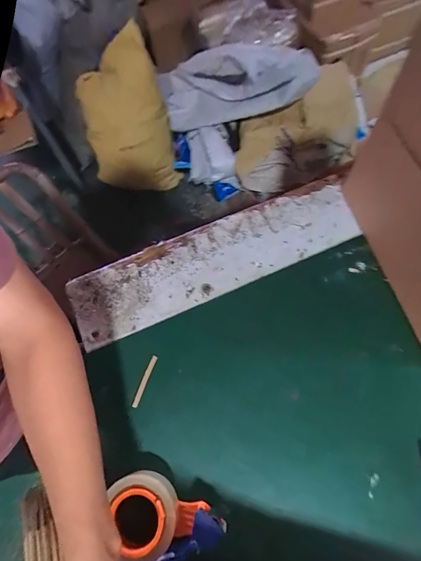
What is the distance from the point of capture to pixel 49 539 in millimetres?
753

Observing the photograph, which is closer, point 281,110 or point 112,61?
point 281,110

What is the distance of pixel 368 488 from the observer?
0.472m

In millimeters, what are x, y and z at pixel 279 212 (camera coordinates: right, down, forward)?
(138, -136, 658)

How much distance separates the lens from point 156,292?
597 mm

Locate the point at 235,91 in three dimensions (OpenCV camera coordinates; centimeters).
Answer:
(9.5, -71.4, 125.4)

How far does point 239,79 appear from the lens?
1.204 metres

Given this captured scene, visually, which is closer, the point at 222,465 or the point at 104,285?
the point at 222,465

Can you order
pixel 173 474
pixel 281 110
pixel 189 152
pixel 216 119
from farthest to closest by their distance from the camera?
1. pixel 189 152
2. pixel 216 119
3. pixel 281 110
4. pixel 173 474

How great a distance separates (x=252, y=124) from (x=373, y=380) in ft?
3.599

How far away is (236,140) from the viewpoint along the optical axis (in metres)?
1.340

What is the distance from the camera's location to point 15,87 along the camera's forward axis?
119.1cm

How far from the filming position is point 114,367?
548 mm

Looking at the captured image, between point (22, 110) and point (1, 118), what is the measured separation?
0.255ft

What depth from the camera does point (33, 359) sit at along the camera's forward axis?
33.9cm

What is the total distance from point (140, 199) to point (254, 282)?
119.8cm

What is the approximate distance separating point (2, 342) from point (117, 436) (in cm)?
24.6

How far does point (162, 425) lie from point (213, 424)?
0.080 meters

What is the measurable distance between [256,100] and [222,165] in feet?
0.852

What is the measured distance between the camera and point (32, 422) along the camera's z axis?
0.345 m

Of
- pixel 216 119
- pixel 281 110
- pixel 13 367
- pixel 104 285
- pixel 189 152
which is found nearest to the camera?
pixel 13 367

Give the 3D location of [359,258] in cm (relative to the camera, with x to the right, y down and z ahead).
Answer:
(27.4, -4.1, 61.1)

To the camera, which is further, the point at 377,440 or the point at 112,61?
the point at 112,61
